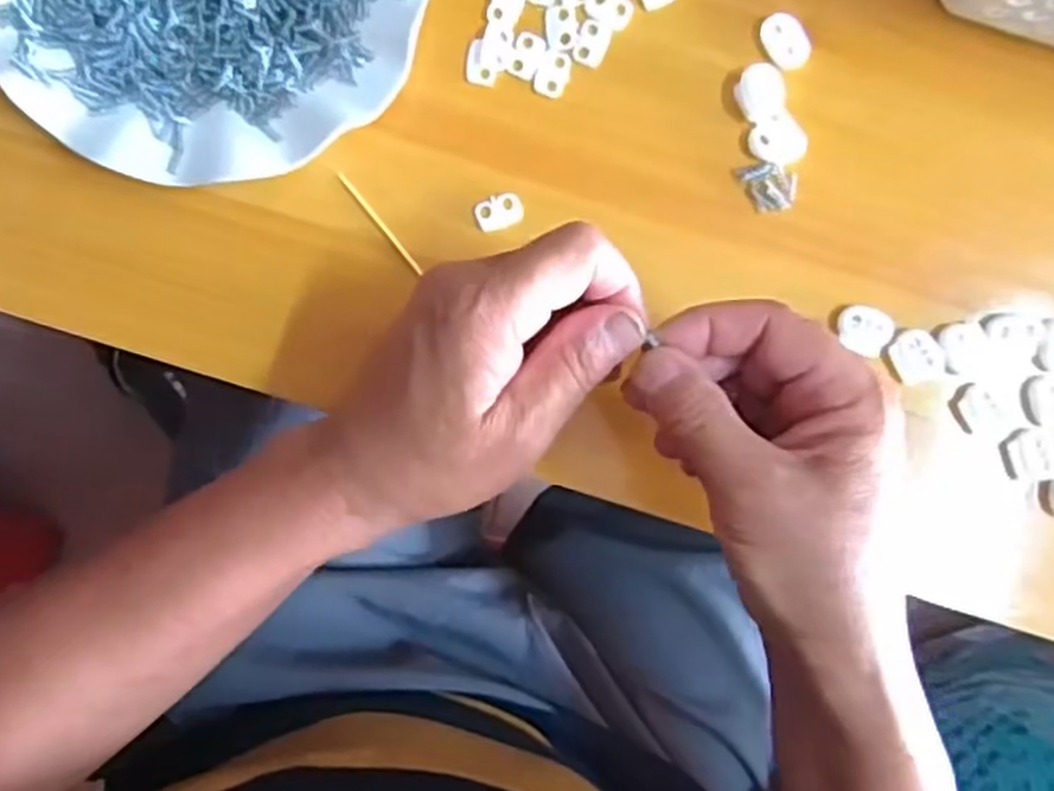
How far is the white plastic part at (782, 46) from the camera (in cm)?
36.3
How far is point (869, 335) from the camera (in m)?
0.36
